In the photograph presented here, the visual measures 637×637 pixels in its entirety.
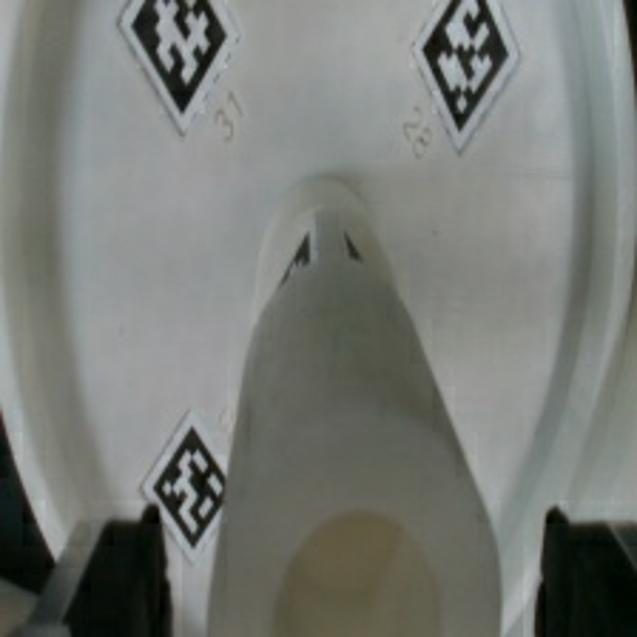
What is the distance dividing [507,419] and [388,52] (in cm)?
8.6

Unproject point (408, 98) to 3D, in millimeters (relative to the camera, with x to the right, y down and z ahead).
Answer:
(27, -38, 142)

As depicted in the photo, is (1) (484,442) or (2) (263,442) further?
(1) (484,442)

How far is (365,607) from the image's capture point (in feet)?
0.251

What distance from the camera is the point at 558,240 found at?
154 mm

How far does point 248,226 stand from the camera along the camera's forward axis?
0.478ft

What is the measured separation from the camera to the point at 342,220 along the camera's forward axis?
0.126 m

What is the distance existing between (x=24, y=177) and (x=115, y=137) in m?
0.027

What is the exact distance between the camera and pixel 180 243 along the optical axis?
0.476 ft

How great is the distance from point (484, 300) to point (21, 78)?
0.149m

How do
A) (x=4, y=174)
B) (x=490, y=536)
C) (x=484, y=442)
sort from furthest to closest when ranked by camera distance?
(x=484, y=442)
(x=4, y=174)
(x=490, y=536)

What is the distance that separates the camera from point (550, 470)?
164 millimetres

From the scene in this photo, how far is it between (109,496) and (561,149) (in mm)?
167

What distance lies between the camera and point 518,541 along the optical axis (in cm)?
16.8

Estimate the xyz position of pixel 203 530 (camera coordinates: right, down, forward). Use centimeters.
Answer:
(-4.4, 4.5, 16.4)

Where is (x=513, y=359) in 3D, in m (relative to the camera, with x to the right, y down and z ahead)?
(0.068, 0.009, 0.161)

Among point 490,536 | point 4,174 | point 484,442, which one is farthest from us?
point 484,442

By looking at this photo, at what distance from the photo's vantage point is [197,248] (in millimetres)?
146

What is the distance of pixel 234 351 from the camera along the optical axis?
153 millimetres

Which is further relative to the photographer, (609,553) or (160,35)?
(160,35)

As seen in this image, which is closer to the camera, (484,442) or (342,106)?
(342,106)

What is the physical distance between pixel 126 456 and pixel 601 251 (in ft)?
0.540

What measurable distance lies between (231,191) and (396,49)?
0.057 meters
